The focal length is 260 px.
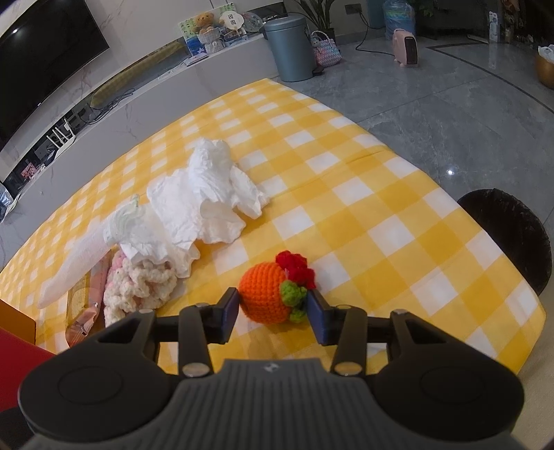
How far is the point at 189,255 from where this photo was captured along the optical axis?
20.3 cm

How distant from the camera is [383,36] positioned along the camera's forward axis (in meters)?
1.618

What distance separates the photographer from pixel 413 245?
0.171 m

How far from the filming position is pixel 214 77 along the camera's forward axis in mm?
1303

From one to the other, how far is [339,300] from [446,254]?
88 mm

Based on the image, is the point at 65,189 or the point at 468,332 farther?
the point at 65,189

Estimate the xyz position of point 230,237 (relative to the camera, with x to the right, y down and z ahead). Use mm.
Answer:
(-35, 5, 217)

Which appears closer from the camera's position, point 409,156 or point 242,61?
point 409,156

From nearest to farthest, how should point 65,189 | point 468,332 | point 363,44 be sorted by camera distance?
point 468,332 → point 65,189 → point 363,44

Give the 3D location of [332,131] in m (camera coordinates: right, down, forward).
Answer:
(0.067, -0.114, 0.274)

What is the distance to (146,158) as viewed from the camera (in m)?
0.376

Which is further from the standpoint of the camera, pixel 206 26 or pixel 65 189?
pixel 65 189

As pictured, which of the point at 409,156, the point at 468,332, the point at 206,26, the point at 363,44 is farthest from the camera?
the point at 363,44

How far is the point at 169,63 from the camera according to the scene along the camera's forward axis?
1.329 metres

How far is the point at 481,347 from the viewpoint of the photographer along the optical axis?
0.379 feet

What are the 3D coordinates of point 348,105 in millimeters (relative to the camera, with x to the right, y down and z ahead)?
(340, -568, 1029)

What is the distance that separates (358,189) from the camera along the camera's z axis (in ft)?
0.705

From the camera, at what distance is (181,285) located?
208mm

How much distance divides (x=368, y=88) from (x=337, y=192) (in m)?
1.181

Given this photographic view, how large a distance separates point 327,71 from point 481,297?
61.51 inches

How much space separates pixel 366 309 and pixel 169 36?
1777 millimetres

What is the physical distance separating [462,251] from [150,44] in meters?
1.798

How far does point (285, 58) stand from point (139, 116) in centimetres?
90.5
